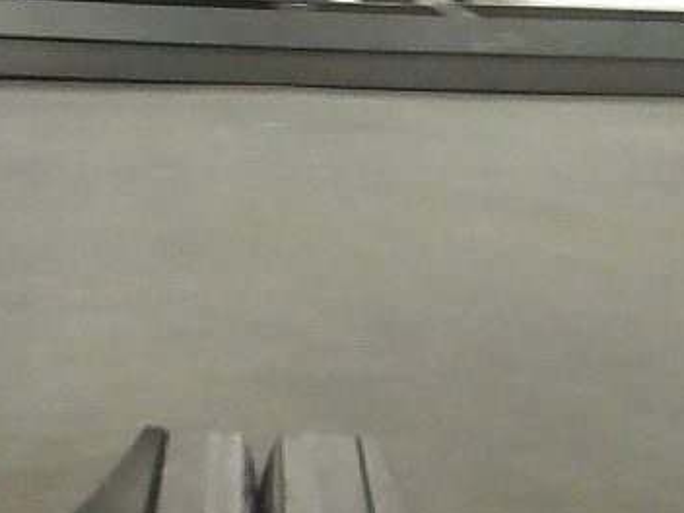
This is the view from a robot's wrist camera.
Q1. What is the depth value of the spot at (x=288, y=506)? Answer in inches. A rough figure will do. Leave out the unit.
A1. 4

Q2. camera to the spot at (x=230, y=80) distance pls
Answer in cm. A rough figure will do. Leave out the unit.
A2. 105

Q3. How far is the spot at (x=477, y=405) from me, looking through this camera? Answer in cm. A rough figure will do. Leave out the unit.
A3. 45

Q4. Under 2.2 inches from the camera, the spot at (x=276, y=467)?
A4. No.

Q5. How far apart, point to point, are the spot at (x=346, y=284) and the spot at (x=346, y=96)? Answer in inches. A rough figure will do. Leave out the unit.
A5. 20

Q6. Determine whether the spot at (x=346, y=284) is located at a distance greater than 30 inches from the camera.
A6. No.

